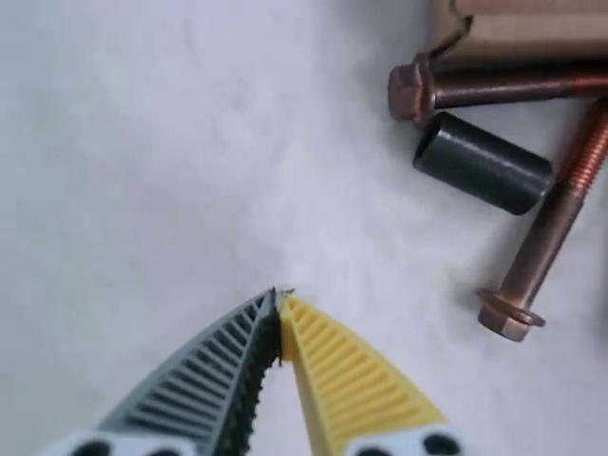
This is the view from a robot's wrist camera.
how wide would u say the sleeve at 484,164 is
Measure in centimetres. Answer: About 1.7 cm across.
Measure longest side of the sleeve at 484,164. Measure in centimetres. Answer: I'd say 3.8 cm.
From the camera, how far is the sleeve at 484,164, in centimetres? Answer: About 12.1 cm.
